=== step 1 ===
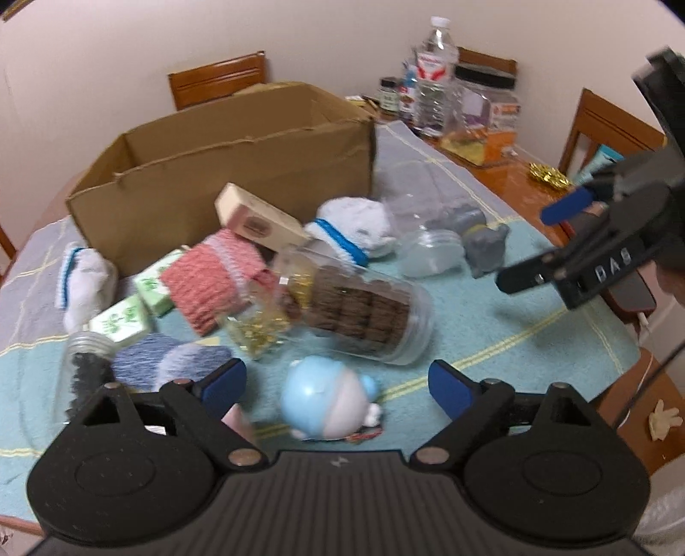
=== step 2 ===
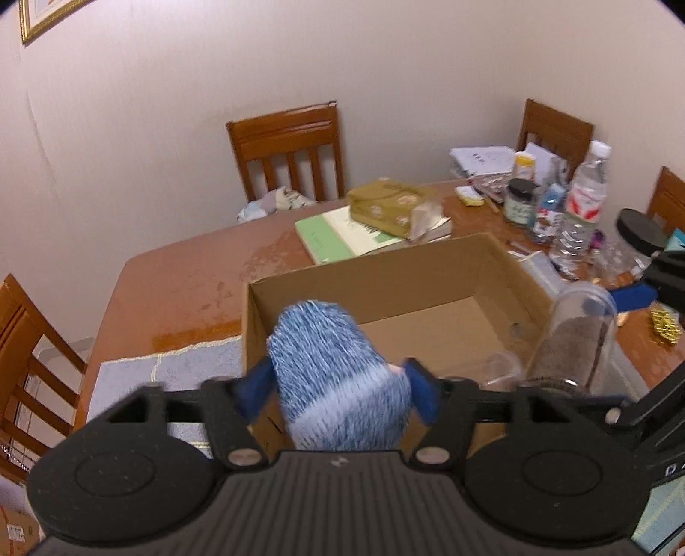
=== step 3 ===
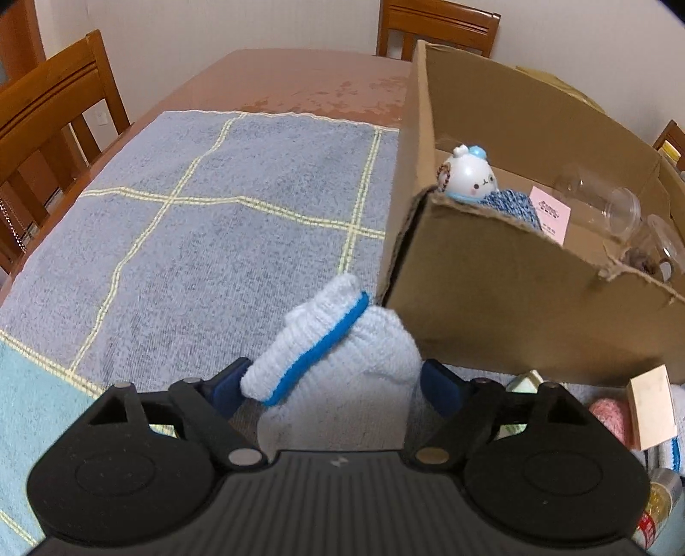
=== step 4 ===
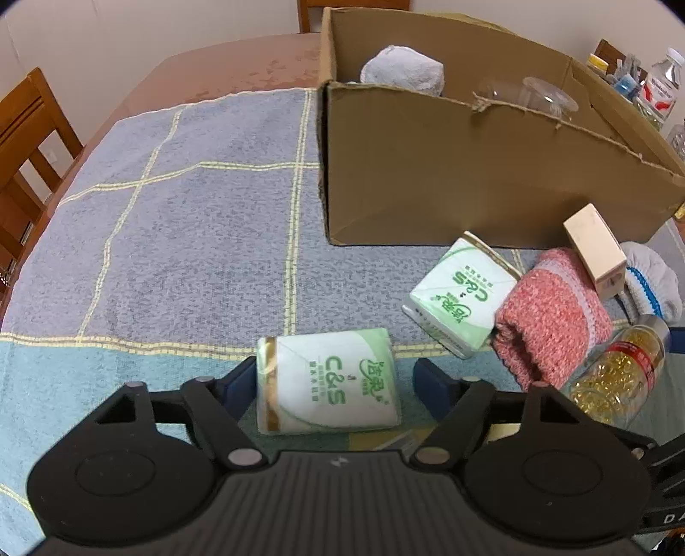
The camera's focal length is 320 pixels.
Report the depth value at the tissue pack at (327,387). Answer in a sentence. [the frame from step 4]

The distance from the camera to the tissue pack at (327,387) is 5.3 inches.

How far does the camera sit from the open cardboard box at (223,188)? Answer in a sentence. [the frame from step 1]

From where the picture was taken, the open cardboard box at (223,188) is about 9.9 inches away.

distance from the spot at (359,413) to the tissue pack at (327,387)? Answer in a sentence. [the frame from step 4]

As the crow flies, the spot at (359,413) to the tissue pack at (327,387) is 0.7 inches.

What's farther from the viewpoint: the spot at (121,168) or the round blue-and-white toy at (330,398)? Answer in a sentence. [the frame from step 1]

Between the spot at (121,168) and the round blue-and-white toy at (330,398), the greater distance from the camera belongs to the spot at (121,168).

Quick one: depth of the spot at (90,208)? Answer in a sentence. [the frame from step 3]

The camera sees the spot at (90,208) at a depth of 8.2 inches.

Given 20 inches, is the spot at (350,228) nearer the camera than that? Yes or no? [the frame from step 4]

Yes.

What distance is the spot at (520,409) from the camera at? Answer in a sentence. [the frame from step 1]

The camera sees the spot at (520,409) at a depth of 3.4 inches.

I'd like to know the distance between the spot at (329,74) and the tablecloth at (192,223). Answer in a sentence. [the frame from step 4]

The vector from the spot at (329,74) to the tablecloth at (192,223) has a length of 5.7 inches.

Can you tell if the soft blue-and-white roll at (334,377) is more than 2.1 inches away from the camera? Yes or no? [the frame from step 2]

Yes.

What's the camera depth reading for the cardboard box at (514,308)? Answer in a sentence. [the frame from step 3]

The cardboard box at (514,308) sits 4.0 inches from the camera.

